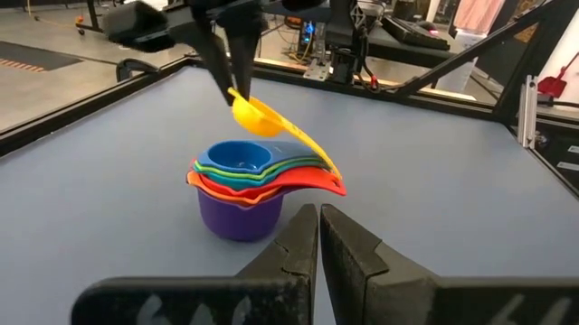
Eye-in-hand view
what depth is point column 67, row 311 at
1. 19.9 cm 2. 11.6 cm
1

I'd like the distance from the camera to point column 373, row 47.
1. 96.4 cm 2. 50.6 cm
1

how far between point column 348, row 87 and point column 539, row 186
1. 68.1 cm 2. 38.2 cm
2

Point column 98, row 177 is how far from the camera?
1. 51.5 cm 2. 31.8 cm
2

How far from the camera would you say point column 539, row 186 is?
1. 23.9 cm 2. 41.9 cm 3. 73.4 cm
2

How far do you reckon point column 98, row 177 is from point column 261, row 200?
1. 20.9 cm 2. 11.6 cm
1

